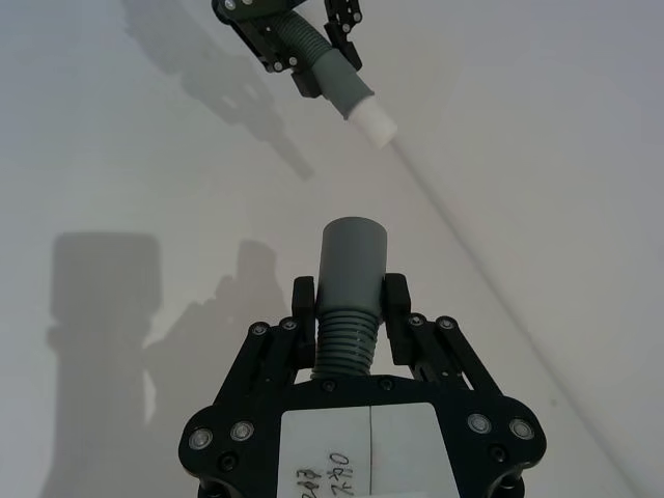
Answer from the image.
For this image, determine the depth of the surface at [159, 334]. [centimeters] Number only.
24.3
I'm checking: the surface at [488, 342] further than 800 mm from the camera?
No
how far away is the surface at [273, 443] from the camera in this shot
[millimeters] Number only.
101
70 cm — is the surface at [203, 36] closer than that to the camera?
Yes
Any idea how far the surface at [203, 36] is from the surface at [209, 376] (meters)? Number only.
0.304
